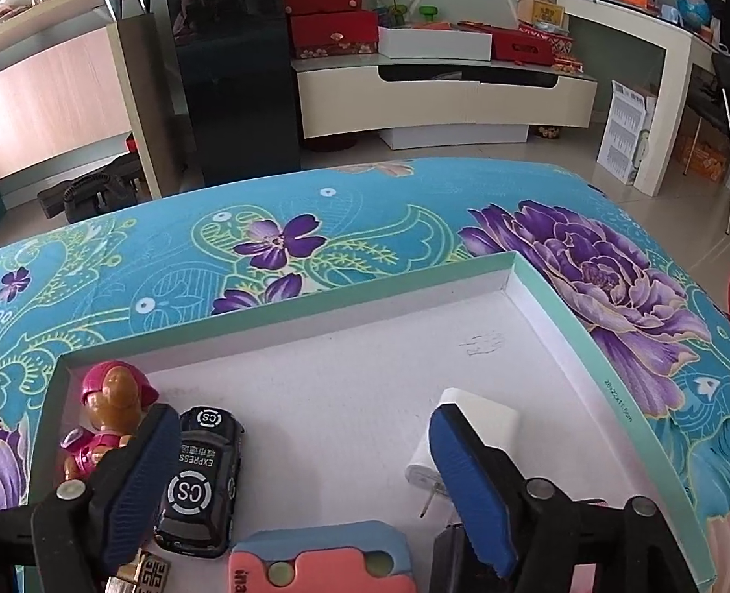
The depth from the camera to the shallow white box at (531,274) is 23.1 cm.
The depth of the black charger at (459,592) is 10.1 cm.
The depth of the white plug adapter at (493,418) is 16.2 cm.
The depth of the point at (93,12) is 89.4 cm.
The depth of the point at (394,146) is 138.2 cm.
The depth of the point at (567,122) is 146.4 cm.
